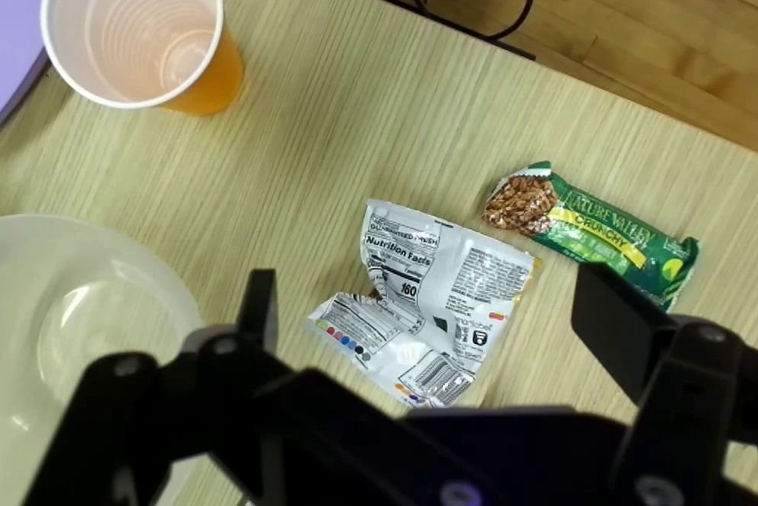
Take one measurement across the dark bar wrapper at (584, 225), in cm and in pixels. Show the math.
True size ≈ 13.0 cm
Edge pixels: (499, 183), (688, 276)
Apparent size = √((688 − 499)² + (276 − 183)²) = 211 px
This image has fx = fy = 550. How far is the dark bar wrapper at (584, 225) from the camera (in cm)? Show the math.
Depth = focal length × true size ÷ apparent size = 550 × 13.0 ÷ 211 = 33.9 cm
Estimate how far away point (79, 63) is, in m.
0.291
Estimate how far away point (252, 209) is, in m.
0.388
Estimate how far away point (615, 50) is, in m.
1.039
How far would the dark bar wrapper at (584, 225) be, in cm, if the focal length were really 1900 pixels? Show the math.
Depth = focal length × true size ÷ apparent size = 1900 × 13.0 ÷ 211 = 117.1 cm
